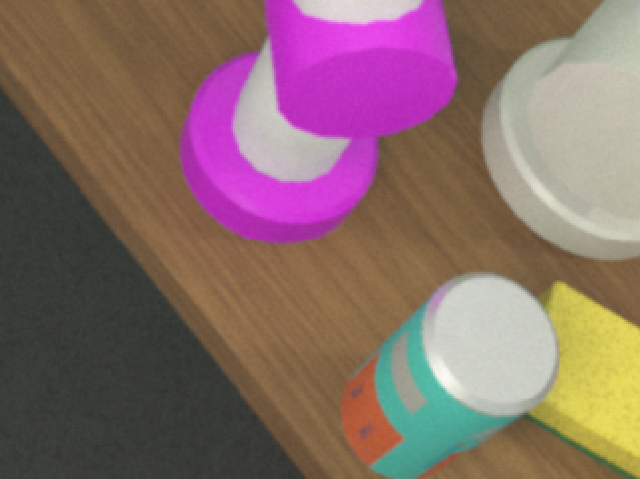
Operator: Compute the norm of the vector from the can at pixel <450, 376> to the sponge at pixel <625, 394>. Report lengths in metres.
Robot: Roughly 0.173 m in a straight line.
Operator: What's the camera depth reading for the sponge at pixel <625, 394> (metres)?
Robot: Depth: 0.644 m.
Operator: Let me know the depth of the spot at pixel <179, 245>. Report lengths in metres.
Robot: Maybe 0.634 m.
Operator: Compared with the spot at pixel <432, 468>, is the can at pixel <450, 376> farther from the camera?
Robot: nope
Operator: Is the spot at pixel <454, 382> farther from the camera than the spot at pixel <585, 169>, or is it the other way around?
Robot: The spot at pixel <585, 169> is further away.
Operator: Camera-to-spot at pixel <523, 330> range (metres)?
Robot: About 0.532 m from the camera.
